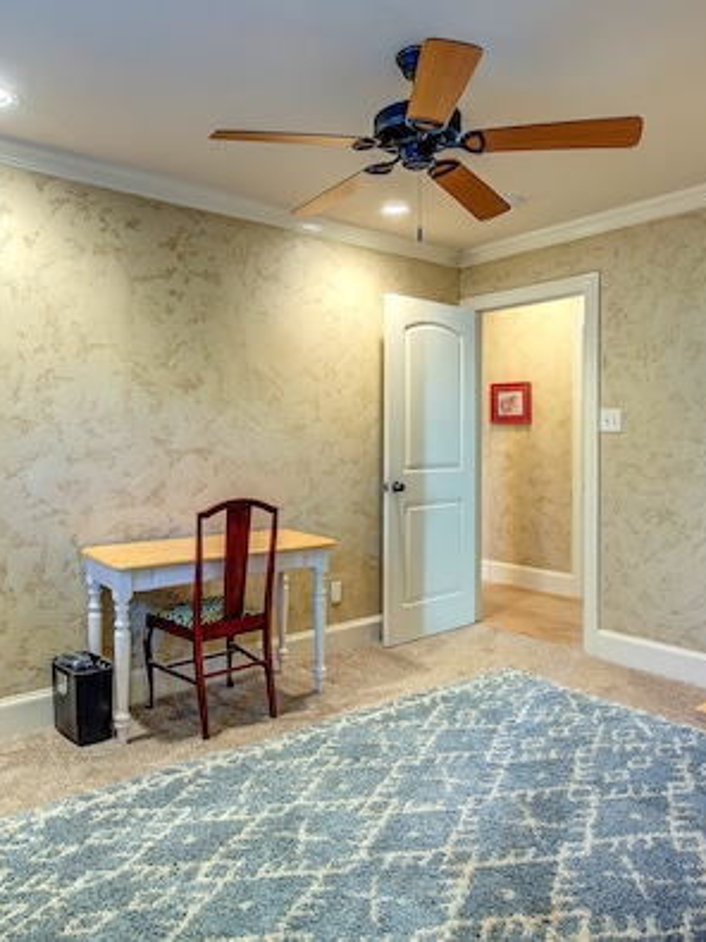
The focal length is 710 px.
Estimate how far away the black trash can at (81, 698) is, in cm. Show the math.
Edge pixels: (81, 651), (82, 746)
Real size ~ 38.1 cm
Size in pixels = sqrt((82 - 81)**2 + (746 - 651)**2) = 95 px
Depth = focal length * real size / size in pixels = 710 * 38.1 / 95 = 284.7 cm
